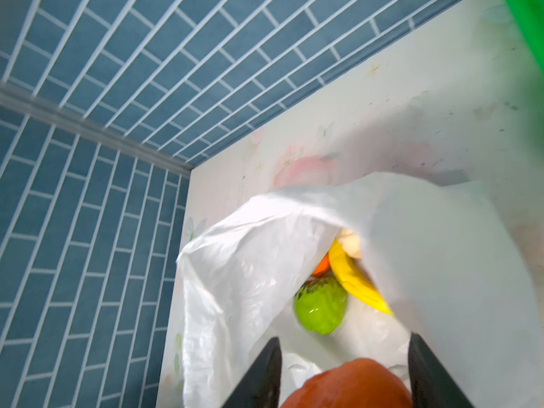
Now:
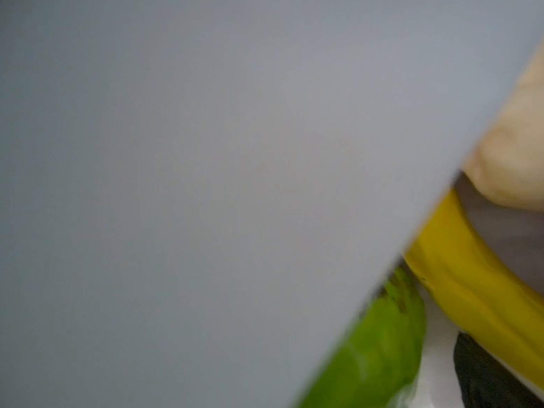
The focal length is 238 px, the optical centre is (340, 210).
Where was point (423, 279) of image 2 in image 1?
[341, 284]
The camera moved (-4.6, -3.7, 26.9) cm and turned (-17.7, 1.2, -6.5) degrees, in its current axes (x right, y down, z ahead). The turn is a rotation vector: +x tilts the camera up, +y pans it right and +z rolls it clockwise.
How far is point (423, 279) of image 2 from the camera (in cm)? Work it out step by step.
Same point in image 1: (341, 284)
Lens distortion: small
Corrected for the turn = (341, 284) rotated by (17.7, -1.2, 6.5) degrees = (332, 208)
Disparity in x = 332 − 423 = -91 px
Pixels from centre = 332 − 340 = -8 px
Depth = (focal length × move right − pixels from centre × move ahead) / disparity = (238 × (-4.6) − (-8) × 26.9) / (-91) = (-1094.8 − (-215.2)) / (-91) = -879.6 / (-91) = 9.7 cm
